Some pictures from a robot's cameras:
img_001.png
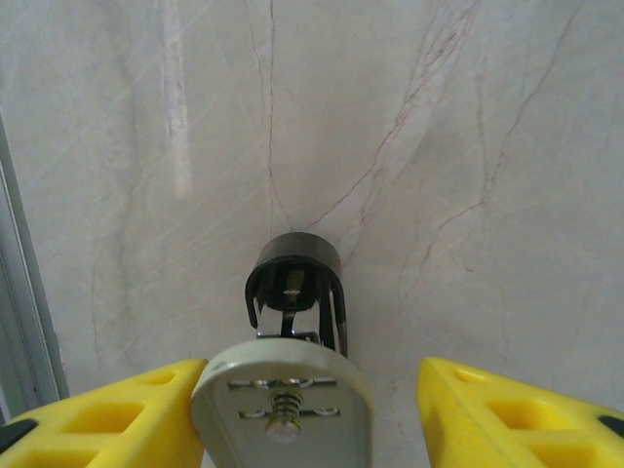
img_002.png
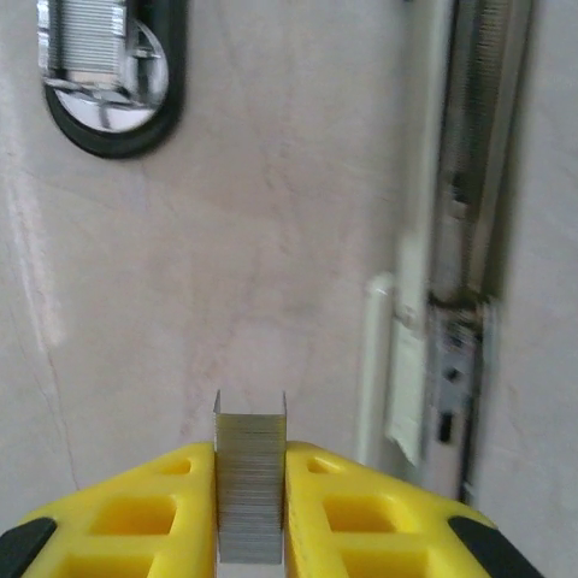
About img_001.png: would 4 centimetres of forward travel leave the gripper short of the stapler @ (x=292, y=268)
No
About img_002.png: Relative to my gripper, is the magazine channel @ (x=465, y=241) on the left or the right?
Right
